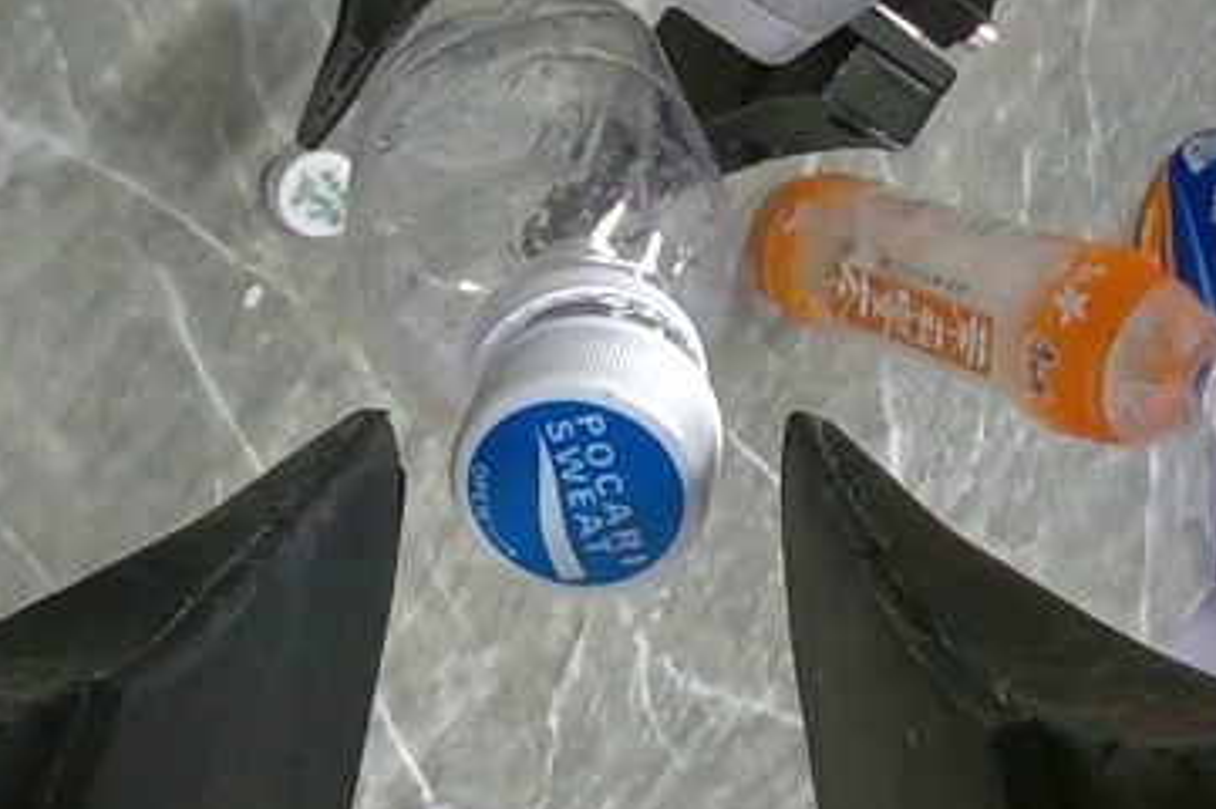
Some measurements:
Operator: How wide do my fingers need to spread to hold the white cap near <594, 433>? [centimeters] Round it.
Robot: approximately 3 cm
Operator: Estimate the physical length of the white cap near <594, 433> from the picture. [centimeters] Round it.
Robot: approximately 4 cm
Operator: Taking depth into account, what's the distance between the white cap near <594, 433> and the bottle near <1082, 332>? [centimeters] Round it.
Robot: approximately 30 cm
